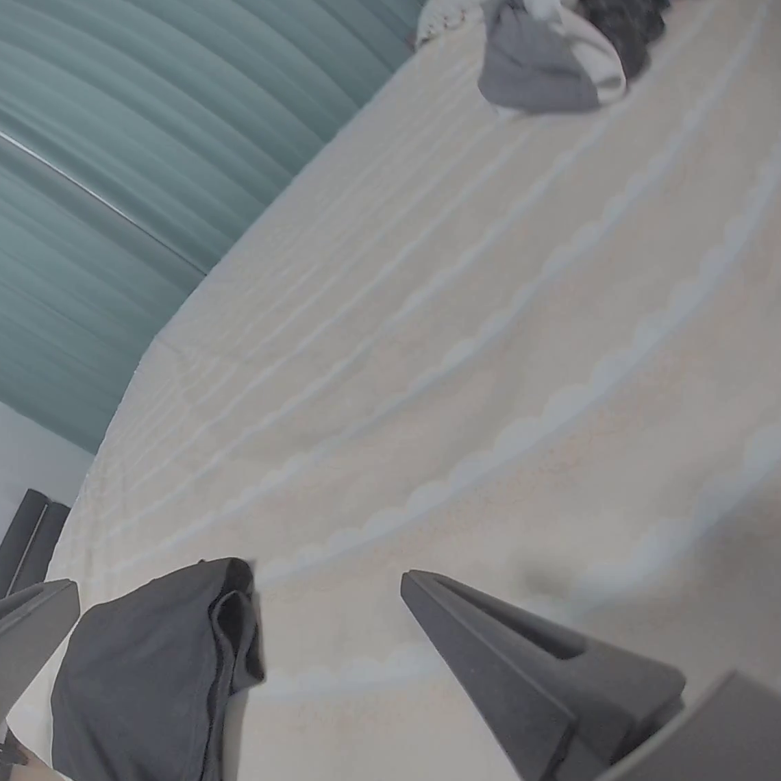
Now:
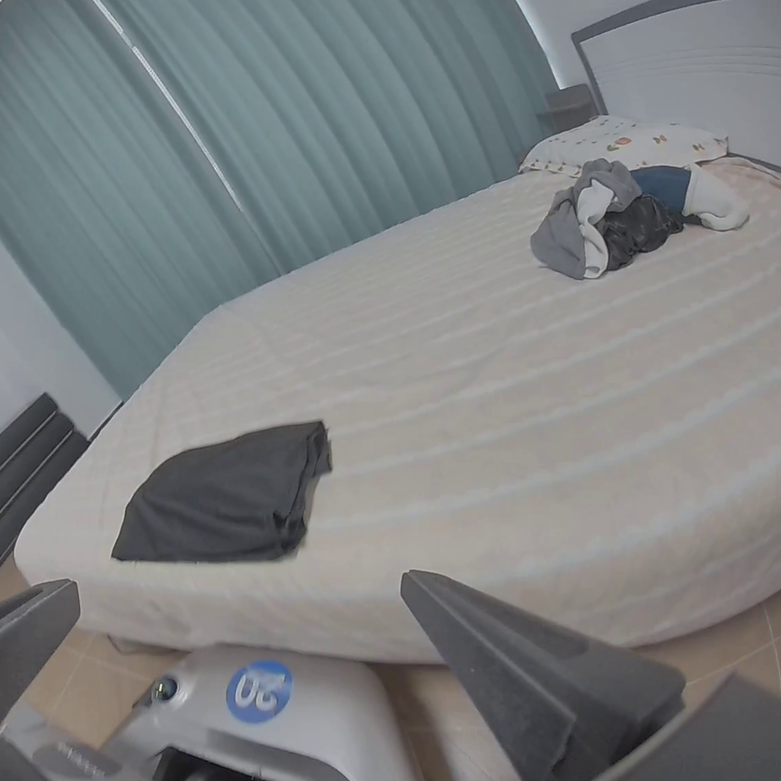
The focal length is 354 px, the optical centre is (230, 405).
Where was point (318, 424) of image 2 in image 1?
[231, 566]
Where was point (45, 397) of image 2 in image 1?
[31, 493]
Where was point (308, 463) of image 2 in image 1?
[220, 669]
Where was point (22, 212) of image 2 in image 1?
out of view
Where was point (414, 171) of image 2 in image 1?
[304, 103]
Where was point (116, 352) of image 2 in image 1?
[83, 420]
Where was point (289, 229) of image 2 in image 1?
[196, 222]
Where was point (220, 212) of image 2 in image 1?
[118, 236]
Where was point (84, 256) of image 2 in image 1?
[10, 338]
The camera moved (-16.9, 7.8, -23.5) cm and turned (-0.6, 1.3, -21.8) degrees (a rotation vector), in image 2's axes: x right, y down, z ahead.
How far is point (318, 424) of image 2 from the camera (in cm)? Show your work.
Match in image 1: (231, 566)
Lens distortion: too large to triangulate
Depth ~ 48.4 cm
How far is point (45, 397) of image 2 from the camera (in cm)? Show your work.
Match in image 1: (31, 493)
Lens distortion: too large to triangulate
Depth ~ 228.5 cm
